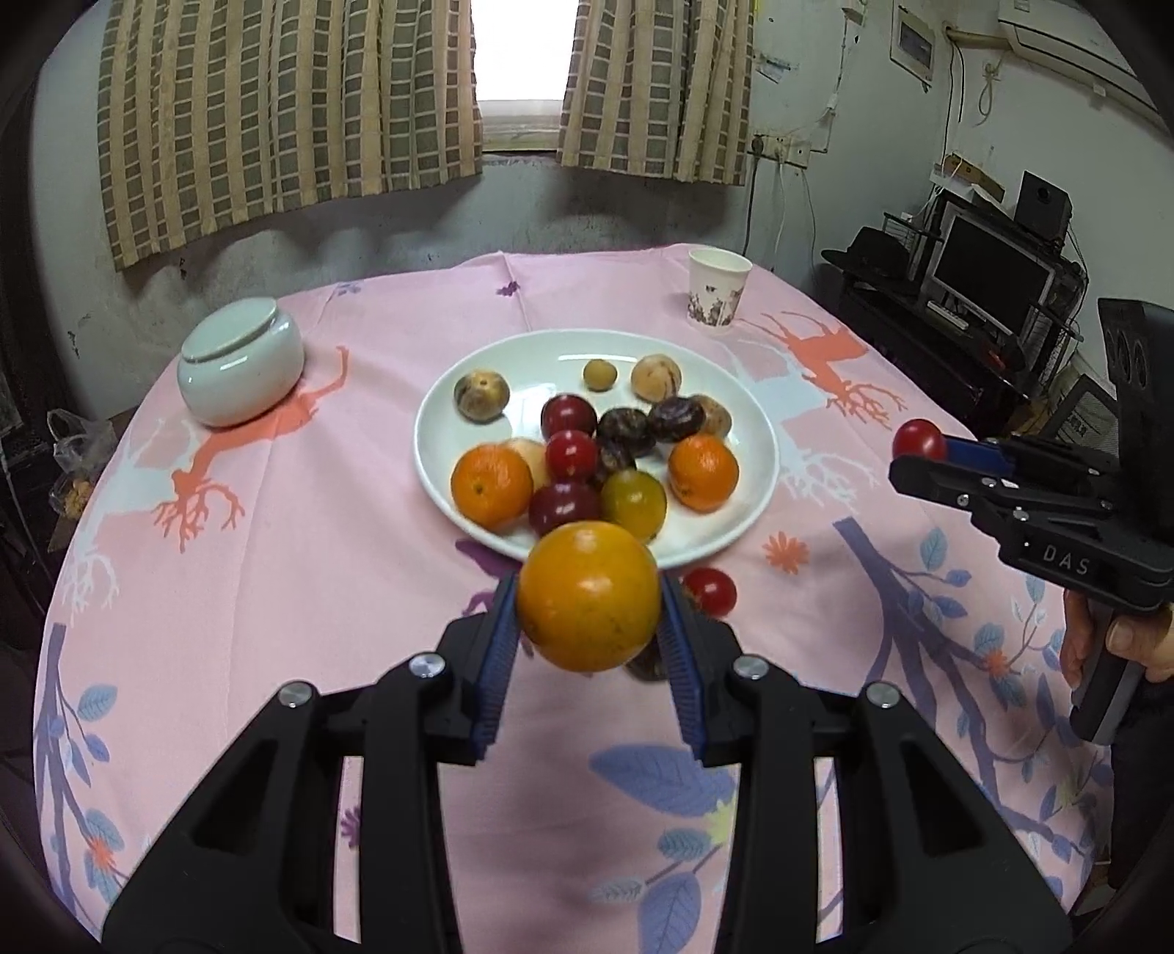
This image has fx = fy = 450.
The white plate at (540, 365), as compared with the white jar, is found further to the right in the image.
In the image, the orange fruit at (588, 584) is, relative to the white jar, on the right.
toward the small yellow-brown round fruit at (601, 372), the camera-relative depth direction for the orange fruit at (588, 584): farther
If the robot picked up the white jar, it would carry it to the small yellow-brown round fruit at (601, 372) by moving it to the right in the frame.
The photo shows the paper cup, relative to the white plate at (540, 365), on the right.
Against the orange fruit at (588, 584), in depth from the camera, the white jar is farther.
Toward the white plate at (540, 365), the orange fruit at (588, 584) must move in the image in this vertical direction: up.
